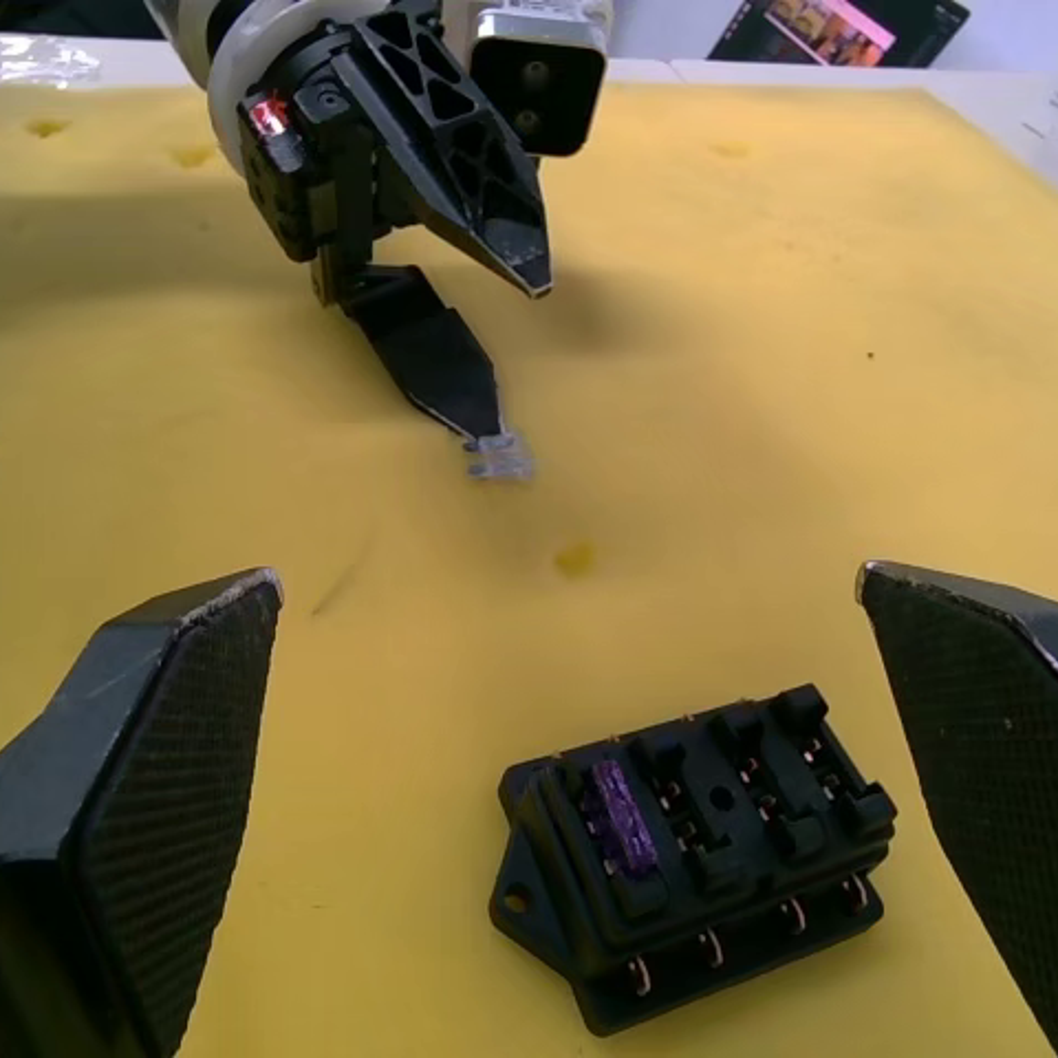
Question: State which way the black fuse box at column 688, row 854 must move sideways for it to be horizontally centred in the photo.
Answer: Left

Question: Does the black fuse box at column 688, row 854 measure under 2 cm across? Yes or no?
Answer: No

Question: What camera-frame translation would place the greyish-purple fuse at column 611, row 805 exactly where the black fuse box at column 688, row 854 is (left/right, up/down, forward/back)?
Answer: Right 1.4 cm / down 0.9 cm / forward 0.1 cm

